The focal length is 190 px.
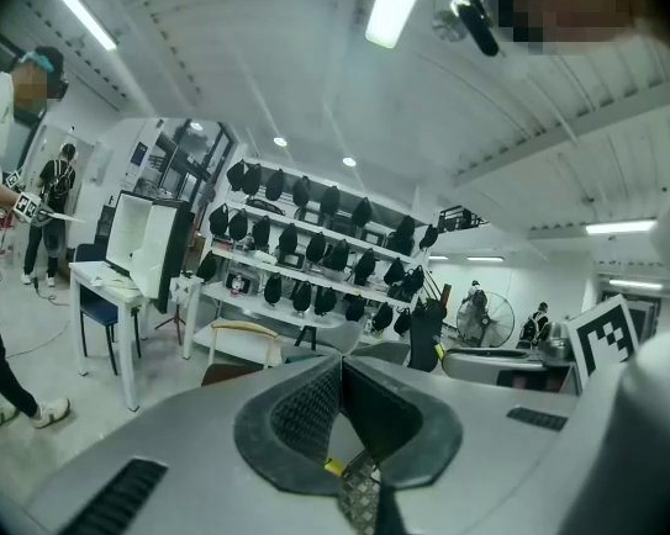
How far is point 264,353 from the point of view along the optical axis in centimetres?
162.5

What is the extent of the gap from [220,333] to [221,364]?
2.867 feet

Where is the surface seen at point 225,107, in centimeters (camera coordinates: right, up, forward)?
(-146.8, 213.8, 181.0)

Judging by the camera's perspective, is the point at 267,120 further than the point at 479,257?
No

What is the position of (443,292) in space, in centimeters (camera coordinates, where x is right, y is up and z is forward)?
(279.3, -65.4, 438.0)

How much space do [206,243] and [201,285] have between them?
0.364 meters

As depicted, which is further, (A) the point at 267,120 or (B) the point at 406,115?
(A) the point at 267,120

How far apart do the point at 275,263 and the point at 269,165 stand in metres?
0.850

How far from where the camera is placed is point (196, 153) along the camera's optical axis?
441.5 centimetres

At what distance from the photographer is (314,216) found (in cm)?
162.6

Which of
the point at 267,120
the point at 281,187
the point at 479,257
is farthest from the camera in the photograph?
the point at 479,257

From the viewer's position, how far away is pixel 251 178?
1380mm

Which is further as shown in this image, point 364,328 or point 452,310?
point 452,310

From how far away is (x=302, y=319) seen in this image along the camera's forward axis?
1.562 meters

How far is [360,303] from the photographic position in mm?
1549

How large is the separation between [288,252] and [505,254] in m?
5.245

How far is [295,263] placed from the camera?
1.681 metres

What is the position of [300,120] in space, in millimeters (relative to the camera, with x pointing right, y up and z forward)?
(-443, 1891, 1998)

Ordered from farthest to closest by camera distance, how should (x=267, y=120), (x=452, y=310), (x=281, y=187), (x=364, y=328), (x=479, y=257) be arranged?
(x=452, y=310) > (x=479, y=257) > (x=267, y=120) > (x=364, y=328) > (x=281, y=187)

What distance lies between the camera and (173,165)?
372.0 cm

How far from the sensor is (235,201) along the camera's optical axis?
141.6 cm

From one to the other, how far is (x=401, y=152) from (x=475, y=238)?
3.501m

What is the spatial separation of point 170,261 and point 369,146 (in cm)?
256.0
